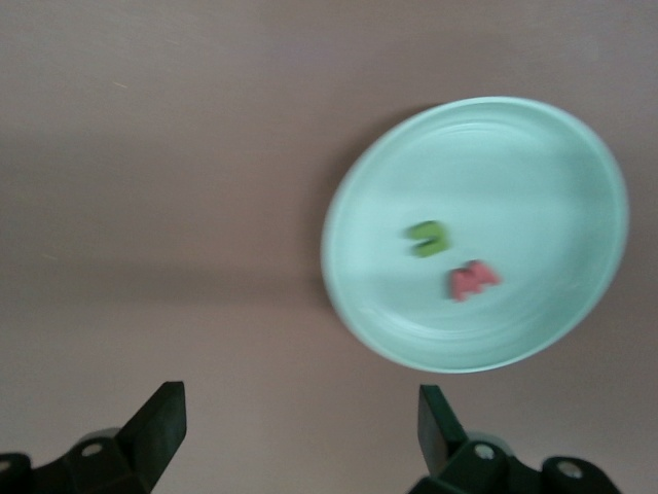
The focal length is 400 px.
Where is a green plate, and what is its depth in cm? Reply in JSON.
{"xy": [535, 143], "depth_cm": 25.4}
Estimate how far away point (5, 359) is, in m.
0.330
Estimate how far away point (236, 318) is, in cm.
31.6
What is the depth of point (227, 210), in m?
0.282
